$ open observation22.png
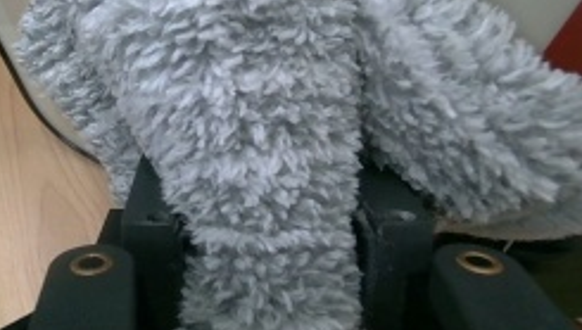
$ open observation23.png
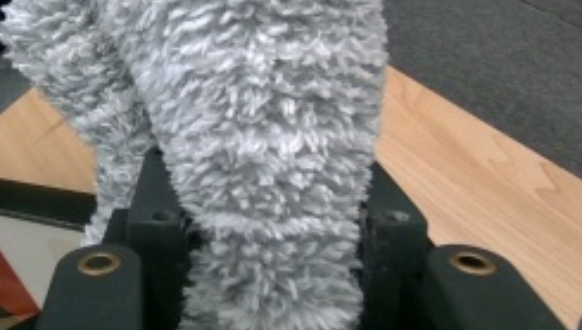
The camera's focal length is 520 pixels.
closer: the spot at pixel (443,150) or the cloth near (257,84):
cloth near (257,84)
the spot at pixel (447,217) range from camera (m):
0.419
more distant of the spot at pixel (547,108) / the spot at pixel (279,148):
spot at pixel (547,108)
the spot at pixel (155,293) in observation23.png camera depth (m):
0.076
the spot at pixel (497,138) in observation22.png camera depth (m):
0.082
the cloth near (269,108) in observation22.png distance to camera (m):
0.077
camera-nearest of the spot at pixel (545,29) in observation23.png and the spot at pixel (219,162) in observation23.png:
spot at pixel (219,162) in observation23.png
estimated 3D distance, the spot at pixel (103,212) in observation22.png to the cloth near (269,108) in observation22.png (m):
0.136
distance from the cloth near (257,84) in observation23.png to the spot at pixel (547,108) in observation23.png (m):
1.220
